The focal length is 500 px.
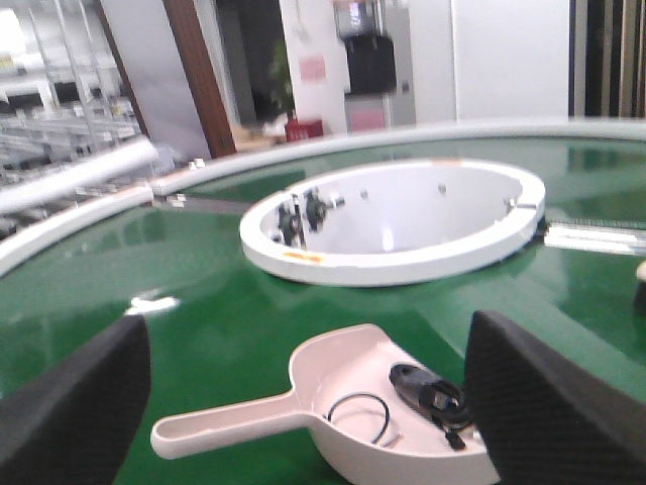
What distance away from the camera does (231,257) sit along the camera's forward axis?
93.5cm

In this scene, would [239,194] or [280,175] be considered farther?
[280,175]

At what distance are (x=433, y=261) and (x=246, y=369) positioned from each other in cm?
30.6

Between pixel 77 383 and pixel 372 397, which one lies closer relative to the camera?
pixel 77 383

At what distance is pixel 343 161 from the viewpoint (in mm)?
1638

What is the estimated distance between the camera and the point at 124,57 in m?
2.203

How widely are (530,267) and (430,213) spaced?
53.3 centimetres

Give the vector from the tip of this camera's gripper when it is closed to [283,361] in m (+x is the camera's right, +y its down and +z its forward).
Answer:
(-0.030, 0.137, 0.475)

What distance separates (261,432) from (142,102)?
212.0 cm

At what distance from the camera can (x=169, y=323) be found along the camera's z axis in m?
0.722

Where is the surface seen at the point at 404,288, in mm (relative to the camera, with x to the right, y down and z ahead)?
(138, 98, 718)

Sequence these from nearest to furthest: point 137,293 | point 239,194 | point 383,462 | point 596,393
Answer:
point 596,393, point 383,462, point 137,293, point 239,194

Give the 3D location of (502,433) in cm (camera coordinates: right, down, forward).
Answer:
(3.9, 4.3, 10.2)

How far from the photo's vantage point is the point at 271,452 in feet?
1.521

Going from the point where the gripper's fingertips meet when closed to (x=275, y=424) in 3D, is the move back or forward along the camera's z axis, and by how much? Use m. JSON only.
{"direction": "forward", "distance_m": 0.279}

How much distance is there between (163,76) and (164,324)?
1.616 meters

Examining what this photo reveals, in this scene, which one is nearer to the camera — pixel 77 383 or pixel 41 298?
pixel 77 383

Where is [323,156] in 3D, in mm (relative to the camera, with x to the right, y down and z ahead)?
(53, -227, 1749)

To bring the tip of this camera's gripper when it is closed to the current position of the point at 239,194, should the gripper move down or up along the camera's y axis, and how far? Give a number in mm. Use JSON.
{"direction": "up", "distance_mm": 104}

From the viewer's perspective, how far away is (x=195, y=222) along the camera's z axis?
3.894 feet

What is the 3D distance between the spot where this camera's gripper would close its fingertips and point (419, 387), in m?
0.388

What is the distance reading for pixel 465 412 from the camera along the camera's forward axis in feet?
1.442

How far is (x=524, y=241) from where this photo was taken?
79.1 centimetres

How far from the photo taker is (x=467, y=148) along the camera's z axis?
5.111ft

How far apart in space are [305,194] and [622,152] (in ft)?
2.610

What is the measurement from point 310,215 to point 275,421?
81.7cm

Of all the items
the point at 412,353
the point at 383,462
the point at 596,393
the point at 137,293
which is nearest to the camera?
the point at 596,393
